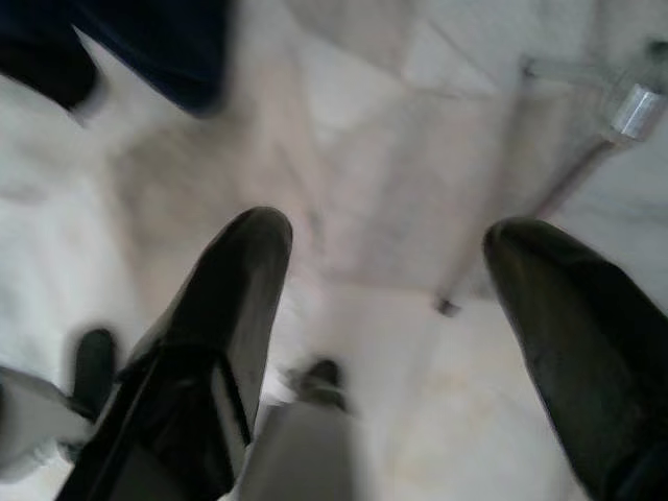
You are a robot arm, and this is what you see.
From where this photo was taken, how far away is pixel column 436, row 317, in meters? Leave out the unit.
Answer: 0.612
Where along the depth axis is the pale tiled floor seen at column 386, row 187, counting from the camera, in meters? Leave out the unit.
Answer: 0.618
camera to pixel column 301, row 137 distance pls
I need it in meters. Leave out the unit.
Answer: 0.615
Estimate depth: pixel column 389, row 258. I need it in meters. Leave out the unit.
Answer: 0.614
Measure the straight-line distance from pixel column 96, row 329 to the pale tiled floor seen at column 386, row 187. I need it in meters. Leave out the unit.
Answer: 0.465
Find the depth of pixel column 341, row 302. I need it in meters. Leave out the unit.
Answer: 0.608
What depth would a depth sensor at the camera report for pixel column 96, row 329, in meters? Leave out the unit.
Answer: 0.593
